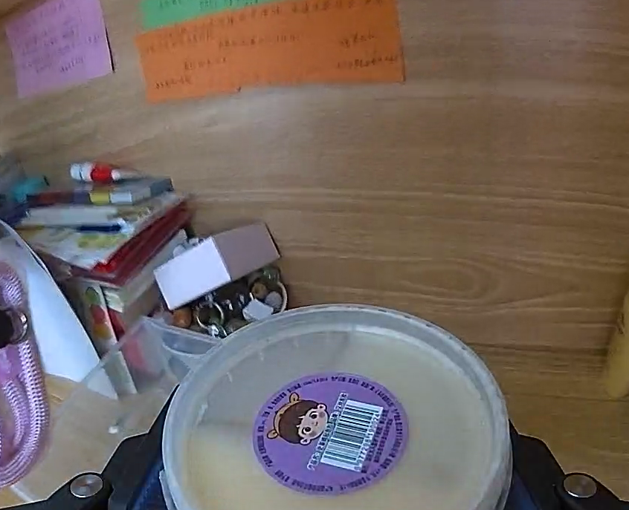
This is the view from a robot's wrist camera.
In the real scene, the surface at 571,33 and the surface at 496,363 are separated by 10 inches, point to point.
The distance from the camera to the surface at 555,276 comes out to 12 inches.
From where the picture was taken, the surface at 571,33 is about 9 inches away.
Looking at the surface at 56,459 and the surface at 200,219, the camera sits closer to the surface at 56,459.
From where the picture was taken, the surface at 627,110 is about 9 inches away.
